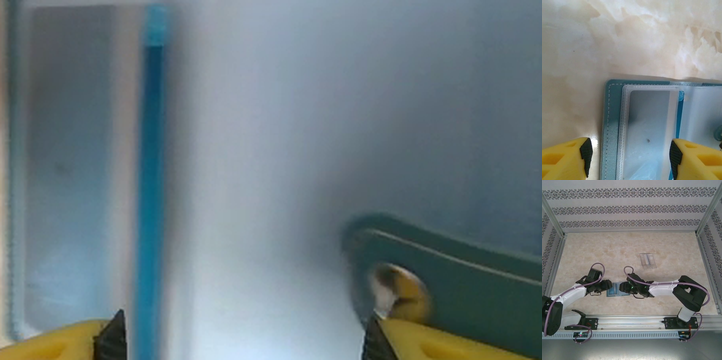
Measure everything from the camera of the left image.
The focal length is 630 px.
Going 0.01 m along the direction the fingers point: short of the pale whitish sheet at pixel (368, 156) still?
Yes

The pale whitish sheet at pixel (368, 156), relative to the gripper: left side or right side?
right

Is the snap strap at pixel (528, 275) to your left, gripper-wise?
No

